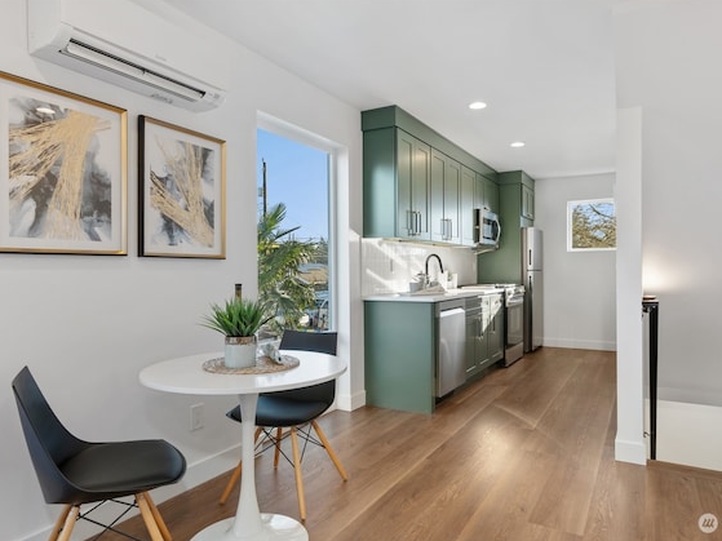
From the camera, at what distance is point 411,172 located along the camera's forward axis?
4.27 m

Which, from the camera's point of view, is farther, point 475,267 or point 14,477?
point 475,267

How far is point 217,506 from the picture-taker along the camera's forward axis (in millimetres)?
2387

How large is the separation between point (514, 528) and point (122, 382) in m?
1.96

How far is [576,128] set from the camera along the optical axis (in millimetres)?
4576

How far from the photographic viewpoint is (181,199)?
2.61m

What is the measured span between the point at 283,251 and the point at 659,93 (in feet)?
8.61

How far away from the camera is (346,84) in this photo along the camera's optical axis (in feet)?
11.6

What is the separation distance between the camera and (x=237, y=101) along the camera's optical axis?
9.68 feet

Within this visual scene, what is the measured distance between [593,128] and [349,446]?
377 centimetres

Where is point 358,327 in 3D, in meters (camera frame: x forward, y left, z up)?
(4.07, 0.02, -0.49)

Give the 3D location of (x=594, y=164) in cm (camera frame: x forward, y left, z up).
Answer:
(612, -310, 140)

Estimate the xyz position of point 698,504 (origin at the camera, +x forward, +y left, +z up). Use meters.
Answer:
(2.28, -1.68, -1.17)

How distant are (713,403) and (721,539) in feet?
8.44

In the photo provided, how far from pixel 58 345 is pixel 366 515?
1.59m

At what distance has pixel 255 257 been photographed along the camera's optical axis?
3.09 meters

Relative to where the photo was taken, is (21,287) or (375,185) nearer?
(21,287)

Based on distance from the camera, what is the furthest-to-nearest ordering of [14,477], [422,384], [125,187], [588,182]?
[588,182] → [422,384] → [125,187] → [14,477]

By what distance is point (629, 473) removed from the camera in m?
2.65

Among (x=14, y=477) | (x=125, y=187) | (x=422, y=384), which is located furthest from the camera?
(x=422, y=384)

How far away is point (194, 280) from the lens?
268 centimetres

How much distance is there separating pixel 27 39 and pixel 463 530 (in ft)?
9.16

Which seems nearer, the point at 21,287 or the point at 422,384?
the point at 21,287
